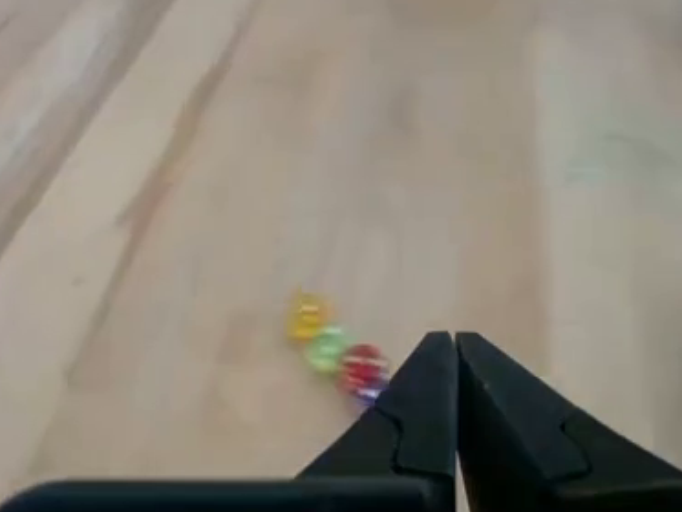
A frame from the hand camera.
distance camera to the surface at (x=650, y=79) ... 41 cm
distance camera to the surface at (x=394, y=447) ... 6 cm
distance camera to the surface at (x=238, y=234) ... 27 cm
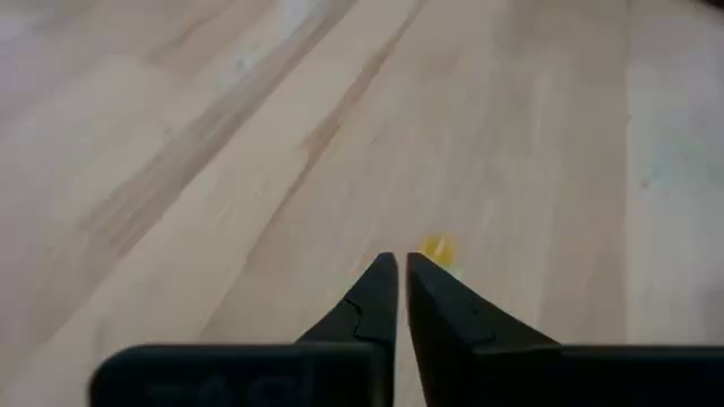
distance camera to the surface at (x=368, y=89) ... 25 cm
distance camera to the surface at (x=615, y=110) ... 30 cm
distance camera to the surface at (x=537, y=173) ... 24 cm
